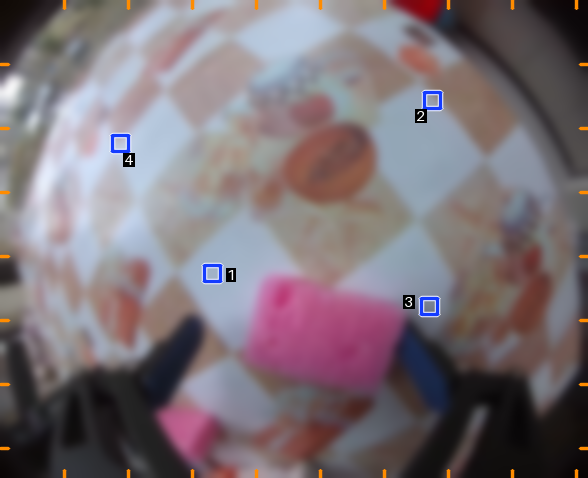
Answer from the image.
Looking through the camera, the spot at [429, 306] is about eleven centimetres away.
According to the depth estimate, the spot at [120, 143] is fourteen centimetres from the camera.
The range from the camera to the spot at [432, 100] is ten centimetres.
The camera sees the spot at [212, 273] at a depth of thirteen centimetres.
